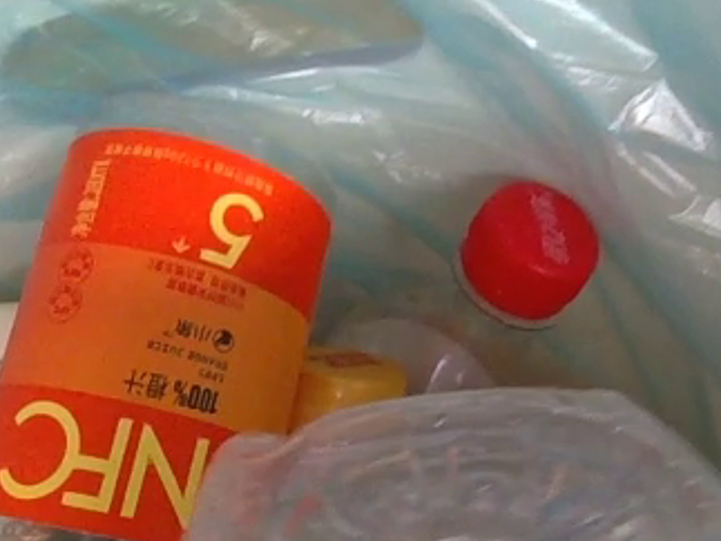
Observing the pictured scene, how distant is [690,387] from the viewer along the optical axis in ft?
0.71

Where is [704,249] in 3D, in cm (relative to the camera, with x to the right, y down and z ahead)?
(7.1, -0.5, 17.8)

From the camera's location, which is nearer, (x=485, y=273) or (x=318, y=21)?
(x=318, y=21)

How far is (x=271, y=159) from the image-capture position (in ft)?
0.69

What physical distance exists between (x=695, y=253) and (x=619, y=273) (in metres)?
0.03

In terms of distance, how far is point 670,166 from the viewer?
6.69 inches

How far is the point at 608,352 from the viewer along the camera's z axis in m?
0.23

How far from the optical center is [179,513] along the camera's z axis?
0.498 ft

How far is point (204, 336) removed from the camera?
16.2 centimetres

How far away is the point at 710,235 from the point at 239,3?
0.340 feet

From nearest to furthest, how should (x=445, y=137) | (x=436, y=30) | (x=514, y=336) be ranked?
1. (x=436, y=30)
2. (x=445, y=137)
3. (x=514, y=336)

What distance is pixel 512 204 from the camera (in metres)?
0.20

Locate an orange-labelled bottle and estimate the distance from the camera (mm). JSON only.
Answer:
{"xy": [155, 340], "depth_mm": 159}

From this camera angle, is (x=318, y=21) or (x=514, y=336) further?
(x=514, y=336)

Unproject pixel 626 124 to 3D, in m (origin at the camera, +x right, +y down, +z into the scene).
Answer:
(0.051, -0.028, 0.170)

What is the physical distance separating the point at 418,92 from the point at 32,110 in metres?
0.08

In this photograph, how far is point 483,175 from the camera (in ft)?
0.69
